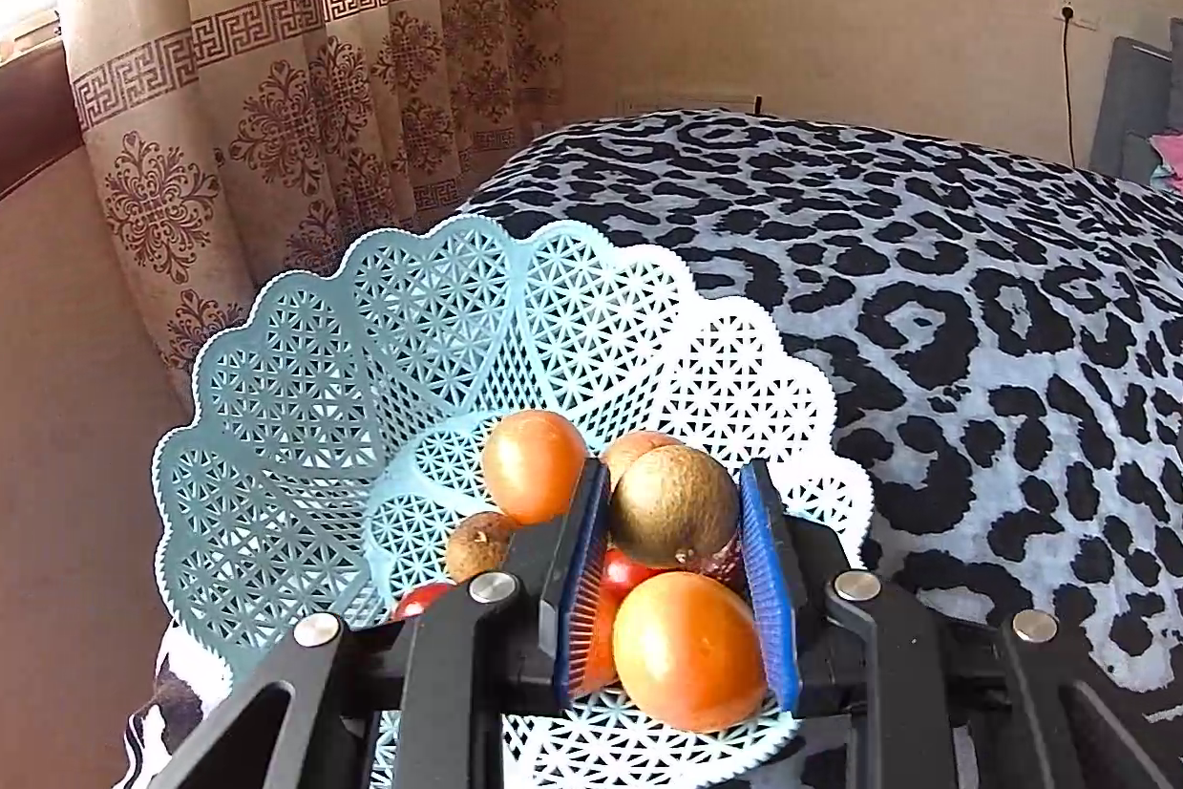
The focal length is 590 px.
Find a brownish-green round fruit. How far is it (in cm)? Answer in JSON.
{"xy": [673, 512], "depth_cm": 11.0}
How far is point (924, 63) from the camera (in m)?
1.450
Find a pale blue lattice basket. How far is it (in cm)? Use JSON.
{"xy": [323, 469], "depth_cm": 18.0}
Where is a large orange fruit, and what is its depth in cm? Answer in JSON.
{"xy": [535, 452], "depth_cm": 18.0}
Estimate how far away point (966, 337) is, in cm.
28.7
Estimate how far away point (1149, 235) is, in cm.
40.4
